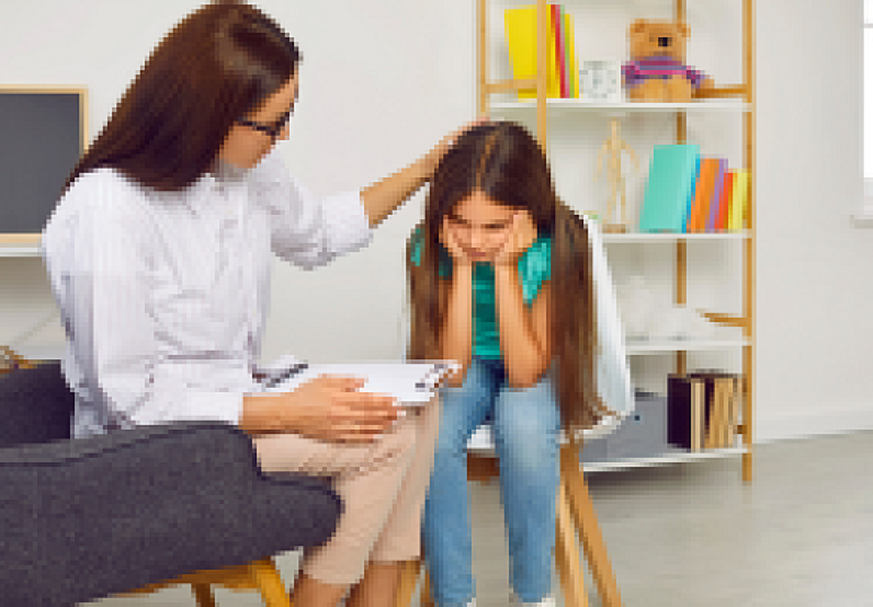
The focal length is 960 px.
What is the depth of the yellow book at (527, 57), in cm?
270.1
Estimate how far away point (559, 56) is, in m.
2.681
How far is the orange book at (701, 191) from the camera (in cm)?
286.7
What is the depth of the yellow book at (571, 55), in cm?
271.3
